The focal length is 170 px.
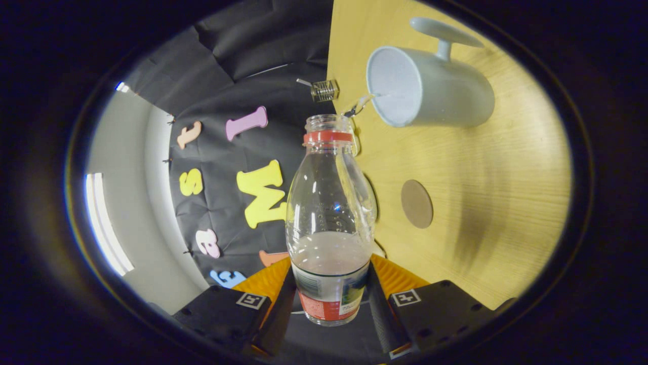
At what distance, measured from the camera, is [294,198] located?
0.335 ft

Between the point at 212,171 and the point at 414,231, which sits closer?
the point at 414,231

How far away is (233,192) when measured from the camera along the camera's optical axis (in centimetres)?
86.8

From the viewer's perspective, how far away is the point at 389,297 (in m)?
0.07

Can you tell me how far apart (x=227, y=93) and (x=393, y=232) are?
1.37m

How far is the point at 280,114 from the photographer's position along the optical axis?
821 millimetres

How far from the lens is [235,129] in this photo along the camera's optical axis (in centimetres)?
84.4

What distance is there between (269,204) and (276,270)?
2.546ft

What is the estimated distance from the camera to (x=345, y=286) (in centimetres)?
9.6

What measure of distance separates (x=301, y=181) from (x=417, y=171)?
276 mm

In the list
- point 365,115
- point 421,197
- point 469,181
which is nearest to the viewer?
point 469,181

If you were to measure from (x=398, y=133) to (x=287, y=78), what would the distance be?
3.020ft

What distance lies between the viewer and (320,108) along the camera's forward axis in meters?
0.80

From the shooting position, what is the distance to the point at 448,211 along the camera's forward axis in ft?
0.74

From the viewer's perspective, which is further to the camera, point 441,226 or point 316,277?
point 441,226

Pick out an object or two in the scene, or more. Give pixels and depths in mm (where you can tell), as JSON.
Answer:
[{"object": "pale grey mug", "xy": [430, 91]}, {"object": "wooden counter", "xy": [486, 203]}, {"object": "round brown coaster", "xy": [417, 204], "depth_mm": 324}, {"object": "clear plastic bottle", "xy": [330, 223]}]

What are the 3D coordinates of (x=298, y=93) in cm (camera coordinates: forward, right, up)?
(80.9, -17.4, 64.0)

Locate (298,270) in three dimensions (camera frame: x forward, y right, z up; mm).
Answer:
(101, -21, -65)
